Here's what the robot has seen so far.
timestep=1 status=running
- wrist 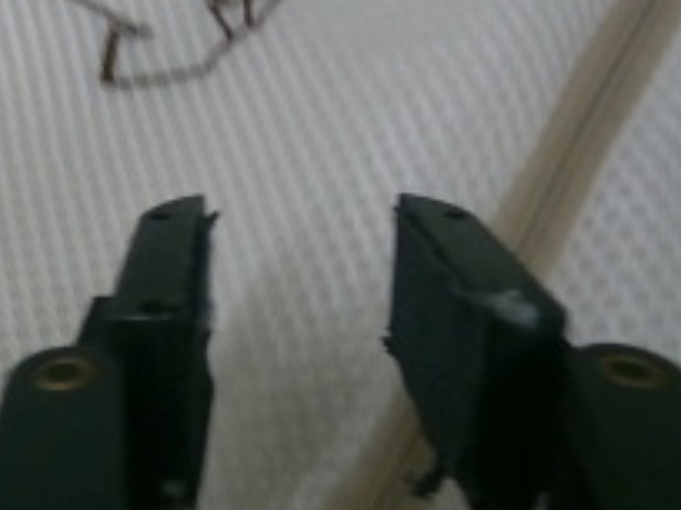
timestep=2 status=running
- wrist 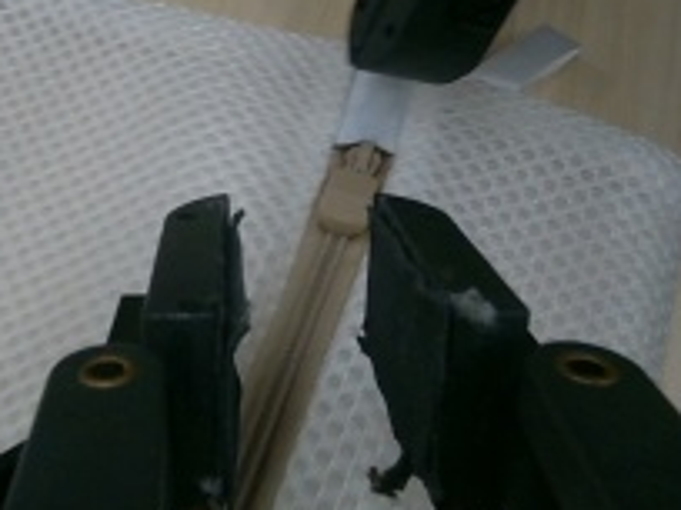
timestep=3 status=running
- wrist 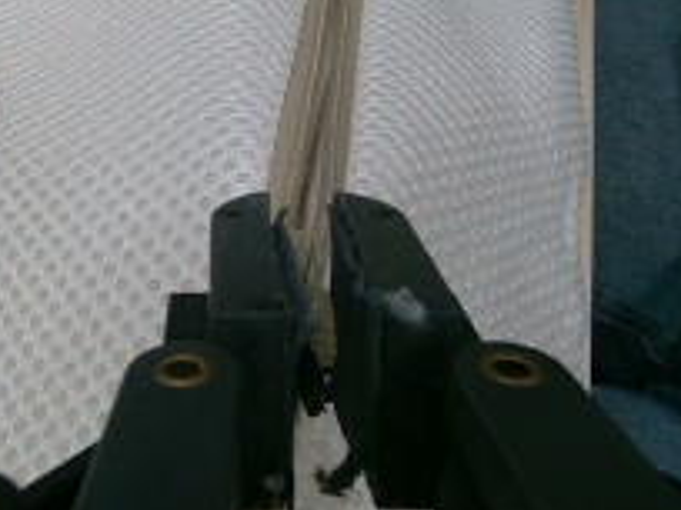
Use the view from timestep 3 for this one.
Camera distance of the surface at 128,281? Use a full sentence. The z-distance from the camera to the surface at 128,281 is 15.9 centimetres.
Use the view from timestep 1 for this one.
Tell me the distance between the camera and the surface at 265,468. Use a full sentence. Measured from the camera, the surface at 265,468 is 12.9 centimetres away.
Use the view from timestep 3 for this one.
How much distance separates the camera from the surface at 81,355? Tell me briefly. The depth of the surface at 81,355 is 15.1 centimetres.
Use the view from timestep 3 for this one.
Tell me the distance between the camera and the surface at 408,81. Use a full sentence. The z-distance from the camera to the surface at 408,81 is 18.9 centimetres.
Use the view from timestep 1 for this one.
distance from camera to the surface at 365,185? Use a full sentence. Along the camera's viewing axis, the surface at 365,185 is 14.7 centimetres out.
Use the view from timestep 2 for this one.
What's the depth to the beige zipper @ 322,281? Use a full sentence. From the lens, the beige zipper @ 322,281 is about 14.8 centimetres away.
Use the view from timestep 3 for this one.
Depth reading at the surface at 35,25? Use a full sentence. The distance from the camera to the surface at 35,25 is 18.4 centimetres.
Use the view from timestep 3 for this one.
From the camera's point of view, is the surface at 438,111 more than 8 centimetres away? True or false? true
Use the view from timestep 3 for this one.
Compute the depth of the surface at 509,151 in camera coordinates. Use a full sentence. Measured from the camera, the surface at 509,151 is 18.8 centimetres away.
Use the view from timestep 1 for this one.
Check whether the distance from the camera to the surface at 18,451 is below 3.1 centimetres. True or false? false
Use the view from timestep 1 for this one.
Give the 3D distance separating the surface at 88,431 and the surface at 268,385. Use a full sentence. The direct distance between the surface at 88,431 and the surface at 268,385 works out to 7.3 centimetres.
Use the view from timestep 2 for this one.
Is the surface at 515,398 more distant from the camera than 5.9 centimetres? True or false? true
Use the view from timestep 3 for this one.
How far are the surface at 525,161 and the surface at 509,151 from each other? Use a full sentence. A straight line from the surface at 525,161 to the surface at 509,151 would be 0.5 centimetres long.
